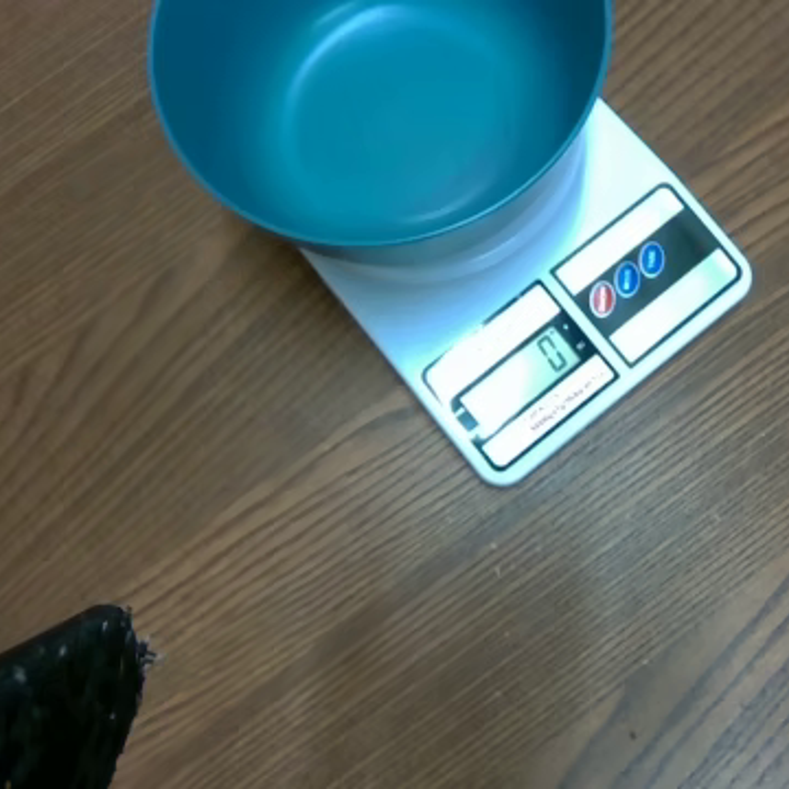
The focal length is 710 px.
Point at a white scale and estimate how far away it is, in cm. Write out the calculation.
Position in the image: (520, 329)
Opposite edges: (401, 374), (663, 165)
Span in pixels = √((663 - 401)² + (374 - 165)²) = 335 px
True span ≈ 15.0 cm
Distance = focal length · true span / span in pixels = 710 · 15.0 / 335 = 31.8 cm
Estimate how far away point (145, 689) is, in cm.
30.8
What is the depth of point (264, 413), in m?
0.330
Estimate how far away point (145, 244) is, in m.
0.352
